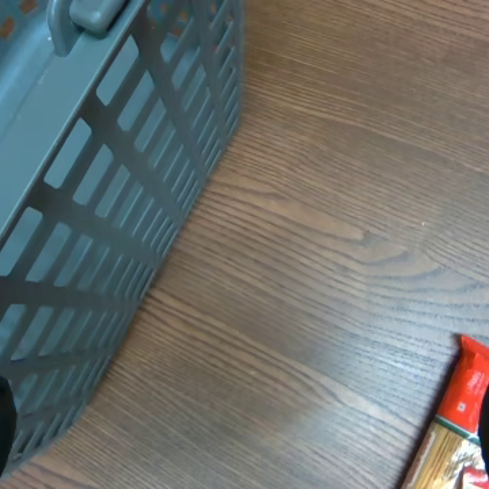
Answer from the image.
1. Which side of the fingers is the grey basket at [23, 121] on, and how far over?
Left by 5.8 centimeters
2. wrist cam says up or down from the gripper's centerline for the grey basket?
Up
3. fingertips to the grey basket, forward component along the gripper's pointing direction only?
5.0 centimeters
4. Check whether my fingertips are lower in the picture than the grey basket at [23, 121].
Yes
